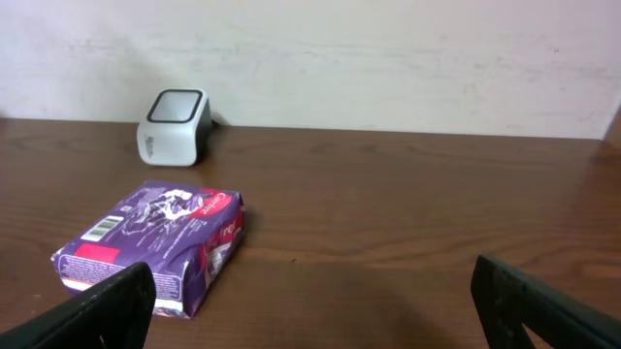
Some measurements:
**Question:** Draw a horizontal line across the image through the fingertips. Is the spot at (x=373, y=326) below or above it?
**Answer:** below

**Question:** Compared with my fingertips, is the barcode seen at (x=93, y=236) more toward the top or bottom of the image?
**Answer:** top

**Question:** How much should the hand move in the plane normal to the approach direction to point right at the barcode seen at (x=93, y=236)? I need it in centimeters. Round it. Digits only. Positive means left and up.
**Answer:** +18, -9

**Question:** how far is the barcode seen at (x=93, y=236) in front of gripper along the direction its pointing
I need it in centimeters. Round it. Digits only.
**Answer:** 14

